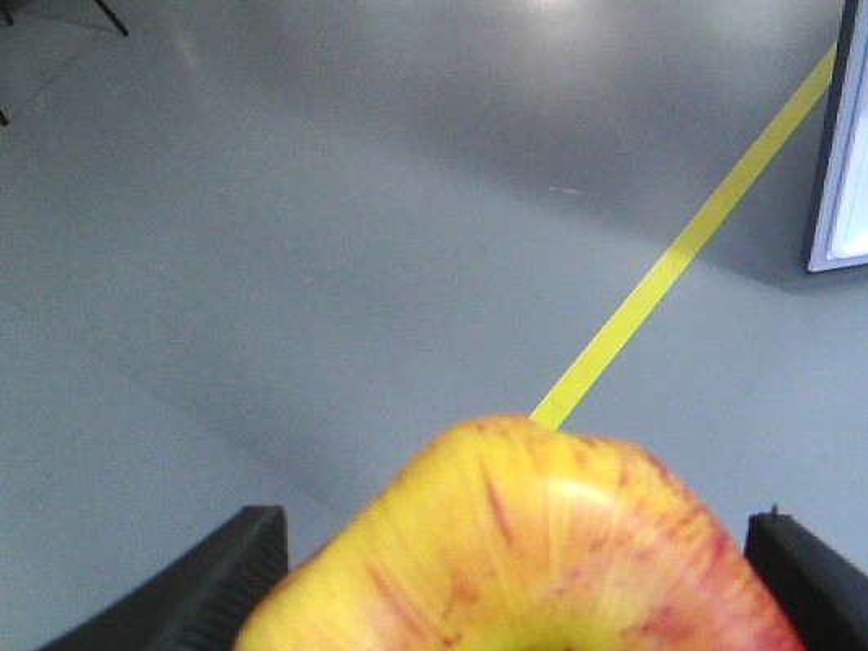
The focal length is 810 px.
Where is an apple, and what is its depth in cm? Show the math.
Location: (535, 614)
Endpoints: (265, 600), (772, 600)
Size in pixels = 772 − 265 = 507 px
Real size ≈ 6.1 cm
Distance = focal length × real size / size in pixels = 810 × 6.1 / 507 = 9.7 cm
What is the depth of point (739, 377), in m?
1.335
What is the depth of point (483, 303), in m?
1.531
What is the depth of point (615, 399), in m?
1.344
